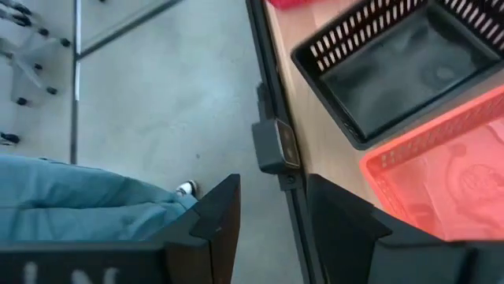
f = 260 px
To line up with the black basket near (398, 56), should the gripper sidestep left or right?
right
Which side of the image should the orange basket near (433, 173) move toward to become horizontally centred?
left
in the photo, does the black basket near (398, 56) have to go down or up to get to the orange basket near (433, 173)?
down
